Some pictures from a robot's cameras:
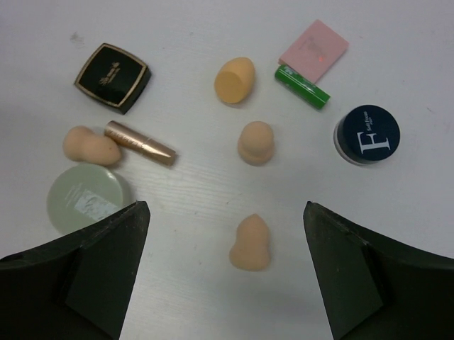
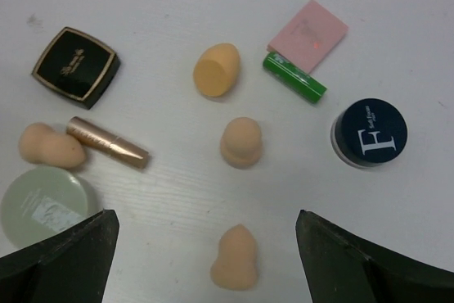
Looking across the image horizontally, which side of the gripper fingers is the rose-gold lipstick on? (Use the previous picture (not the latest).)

left

